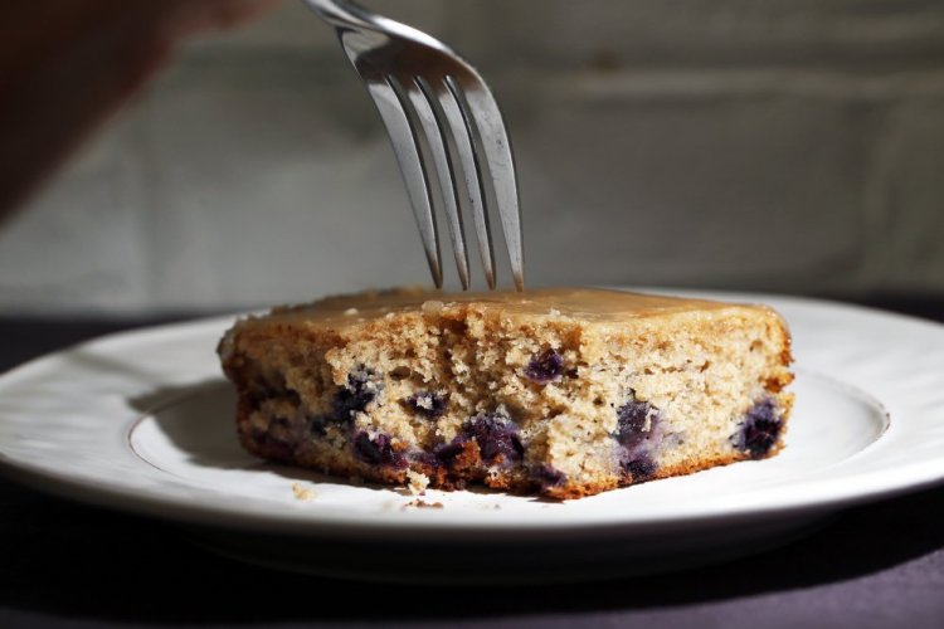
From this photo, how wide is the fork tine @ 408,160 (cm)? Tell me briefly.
The true width of the fork tine @ 408,160 is 0.4 cm.
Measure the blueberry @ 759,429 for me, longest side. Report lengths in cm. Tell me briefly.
Tip to tip, the blueberry @ 759,429 measures about 1.1 cm.
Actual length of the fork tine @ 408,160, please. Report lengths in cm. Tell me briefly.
The object referred to as the fork tine @ 408,160 is roughly 4.4 cm long.
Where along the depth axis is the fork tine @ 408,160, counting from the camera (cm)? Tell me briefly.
The fork tine @ 408,160 has a depth from the camera of 36.3 cm.
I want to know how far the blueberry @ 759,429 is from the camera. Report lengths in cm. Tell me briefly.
The blueberry @ 759,429 sits 35.4 cm from the camera.
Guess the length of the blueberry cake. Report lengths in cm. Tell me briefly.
Measured end to end, the blueberry cake is approximately 10.1 cm.
